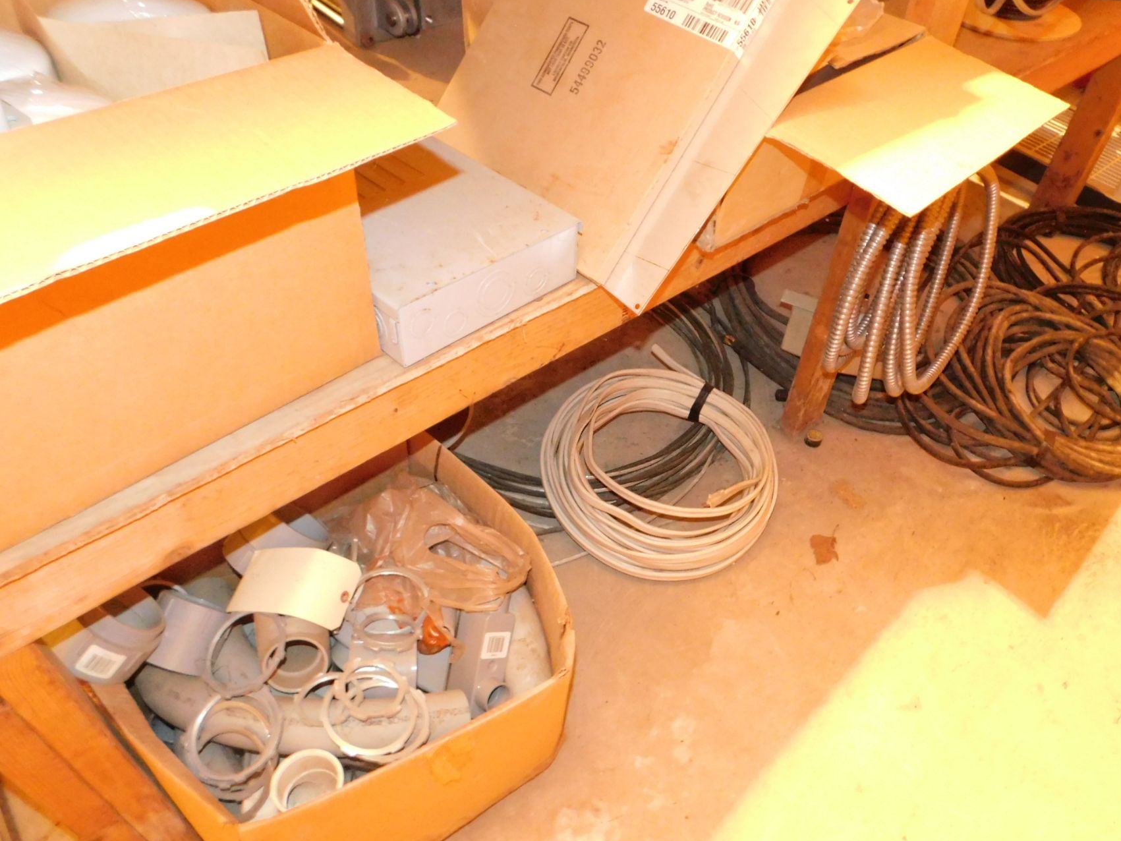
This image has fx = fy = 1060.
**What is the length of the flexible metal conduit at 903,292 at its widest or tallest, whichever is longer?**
1.3 ft

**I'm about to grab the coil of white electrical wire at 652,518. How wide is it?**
1.1 ft

